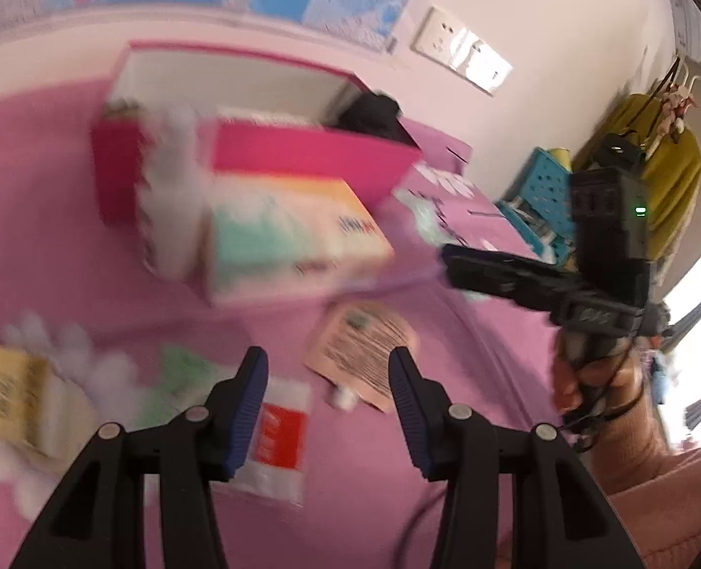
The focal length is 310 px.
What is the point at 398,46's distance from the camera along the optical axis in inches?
13.91

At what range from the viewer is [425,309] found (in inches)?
11.10

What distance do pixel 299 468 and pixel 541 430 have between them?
13.6 centimetres

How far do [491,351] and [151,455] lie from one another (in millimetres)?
304

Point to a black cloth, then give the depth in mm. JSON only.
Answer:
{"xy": [372, 113], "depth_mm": 243}

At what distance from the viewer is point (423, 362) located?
0.25 m

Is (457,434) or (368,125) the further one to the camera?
(368,125)

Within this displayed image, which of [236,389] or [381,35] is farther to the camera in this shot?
[381,35]

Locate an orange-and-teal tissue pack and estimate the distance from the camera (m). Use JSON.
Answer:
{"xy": [285, 233], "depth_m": 0.182}

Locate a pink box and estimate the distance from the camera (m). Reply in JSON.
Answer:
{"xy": [289, 156], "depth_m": 0.215}

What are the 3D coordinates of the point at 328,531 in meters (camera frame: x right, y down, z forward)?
(-0.009, 0.143, 0.134)

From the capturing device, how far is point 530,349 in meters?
0.32

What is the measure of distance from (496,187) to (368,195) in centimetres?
68.7

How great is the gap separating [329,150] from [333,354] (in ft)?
0.51

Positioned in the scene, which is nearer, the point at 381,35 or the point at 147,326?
the point at 147,326

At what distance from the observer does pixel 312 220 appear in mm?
198

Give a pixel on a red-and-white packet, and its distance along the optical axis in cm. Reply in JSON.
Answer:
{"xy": [280, 433], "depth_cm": 15.9}

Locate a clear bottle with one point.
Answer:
(171, 213)

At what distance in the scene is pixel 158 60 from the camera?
8.20 inches

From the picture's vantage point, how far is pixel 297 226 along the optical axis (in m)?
0.19

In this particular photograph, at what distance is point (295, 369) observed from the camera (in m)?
0.19

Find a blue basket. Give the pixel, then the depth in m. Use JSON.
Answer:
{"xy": [546, 184], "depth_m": 0.733}

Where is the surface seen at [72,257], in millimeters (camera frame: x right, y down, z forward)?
(-200, -19, 153)
